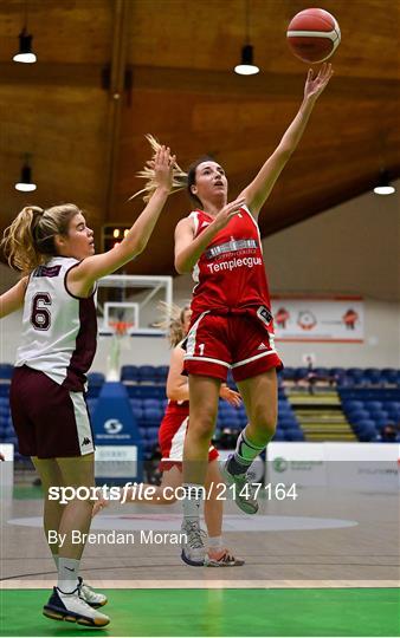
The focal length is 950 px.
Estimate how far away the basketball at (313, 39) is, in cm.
535.2
